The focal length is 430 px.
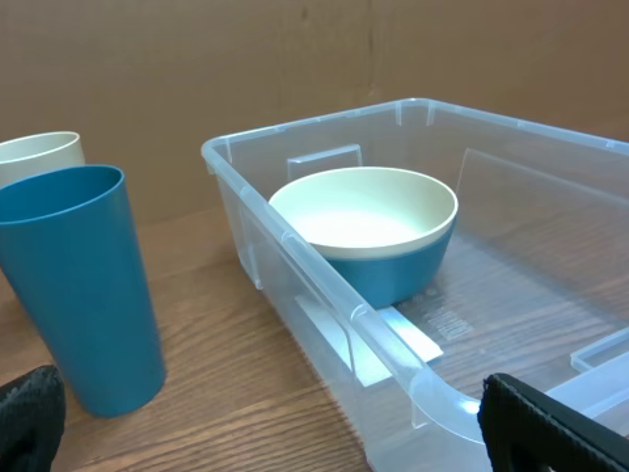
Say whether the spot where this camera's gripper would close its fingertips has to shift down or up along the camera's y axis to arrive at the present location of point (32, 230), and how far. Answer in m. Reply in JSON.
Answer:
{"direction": "up", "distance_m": 0.037}

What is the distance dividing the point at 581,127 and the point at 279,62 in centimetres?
59.7

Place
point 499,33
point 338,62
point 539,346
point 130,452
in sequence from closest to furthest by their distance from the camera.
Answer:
point 130,452 → point 539,346 → point 338,62 → point 499,33

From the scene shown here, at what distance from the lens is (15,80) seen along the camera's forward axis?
0.450 meters

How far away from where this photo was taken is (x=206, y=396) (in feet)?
1.031

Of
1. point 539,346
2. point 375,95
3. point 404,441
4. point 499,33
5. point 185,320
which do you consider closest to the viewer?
point 404,441

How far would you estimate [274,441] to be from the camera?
27.9 centimetres

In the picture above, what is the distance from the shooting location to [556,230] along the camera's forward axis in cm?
39.6

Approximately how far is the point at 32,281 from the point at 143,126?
1.137 ft

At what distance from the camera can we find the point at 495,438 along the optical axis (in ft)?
0.304

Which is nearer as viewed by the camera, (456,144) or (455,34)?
(456,144)

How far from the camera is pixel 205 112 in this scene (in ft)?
1.826

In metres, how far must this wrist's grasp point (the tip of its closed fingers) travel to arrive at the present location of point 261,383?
0.245

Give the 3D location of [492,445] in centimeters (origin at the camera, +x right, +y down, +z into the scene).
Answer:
(3.8, 4.5, 9.4)

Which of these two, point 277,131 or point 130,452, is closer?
point 130,452

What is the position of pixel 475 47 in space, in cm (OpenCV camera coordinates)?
(25.1, -29.6, 69.2)

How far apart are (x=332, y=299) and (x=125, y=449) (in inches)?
7.67

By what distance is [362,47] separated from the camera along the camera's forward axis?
613 mm

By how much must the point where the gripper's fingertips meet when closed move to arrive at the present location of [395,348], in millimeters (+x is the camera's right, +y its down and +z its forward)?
(40, 9, 72)

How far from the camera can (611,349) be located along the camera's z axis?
13.12 inches

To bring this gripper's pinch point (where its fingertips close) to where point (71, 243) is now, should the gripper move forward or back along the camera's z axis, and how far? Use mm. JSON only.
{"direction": "forward", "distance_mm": 133}

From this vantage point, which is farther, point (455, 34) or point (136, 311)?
point (455, 34)

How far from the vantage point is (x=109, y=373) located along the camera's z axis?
0.916ft

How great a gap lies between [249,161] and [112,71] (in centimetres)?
21.3

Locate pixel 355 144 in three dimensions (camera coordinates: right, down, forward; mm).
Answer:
(47, -106, 503)

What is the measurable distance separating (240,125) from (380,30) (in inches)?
9.51

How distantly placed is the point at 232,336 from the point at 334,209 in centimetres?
17.0
